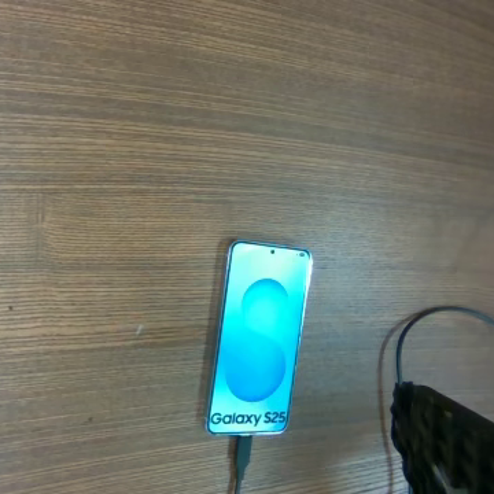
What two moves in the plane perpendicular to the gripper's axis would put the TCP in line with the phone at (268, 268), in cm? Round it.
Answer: Right 6 cm / down 9 cm
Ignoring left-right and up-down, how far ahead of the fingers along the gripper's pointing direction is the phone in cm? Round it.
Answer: Roughly 22 cm
